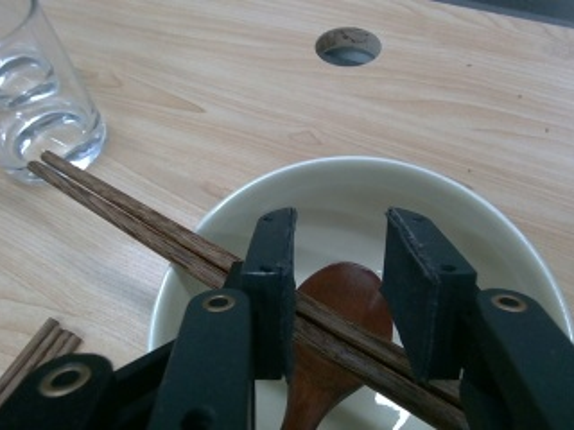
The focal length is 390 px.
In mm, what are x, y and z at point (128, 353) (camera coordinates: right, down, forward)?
(-72, 63, 180)

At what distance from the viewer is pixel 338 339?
0.092m

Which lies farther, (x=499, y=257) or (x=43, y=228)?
(x=43, y=228)

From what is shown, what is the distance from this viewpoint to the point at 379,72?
0.272 m

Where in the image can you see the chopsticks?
(153, 230)

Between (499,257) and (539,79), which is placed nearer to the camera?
(499,257)

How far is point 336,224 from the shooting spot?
160mm

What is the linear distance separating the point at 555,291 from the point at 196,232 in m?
0.109

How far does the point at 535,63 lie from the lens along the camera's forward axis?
26.6cm

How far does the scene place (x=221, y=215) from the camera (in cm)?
13.6

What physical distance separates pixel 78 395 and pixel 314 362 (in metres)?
0.067

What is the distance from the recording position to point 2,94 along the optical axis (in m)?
0.189

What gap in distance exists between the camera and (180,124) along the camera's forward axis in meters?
0.260

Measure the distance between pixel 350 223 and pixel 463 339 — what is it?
0.297 ft

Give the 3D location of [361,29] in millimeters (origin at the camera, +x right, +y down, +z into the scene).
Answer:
(59, -146, 302)

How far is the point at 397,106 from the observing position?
253 millimetres

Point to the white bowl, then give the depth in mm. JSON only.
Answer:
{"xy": [503, 242], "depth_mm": 124}

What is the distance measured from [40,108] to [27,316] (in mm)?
105

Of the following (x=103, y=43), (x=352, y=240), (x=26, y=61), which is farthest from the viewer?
(x=103, y=43)
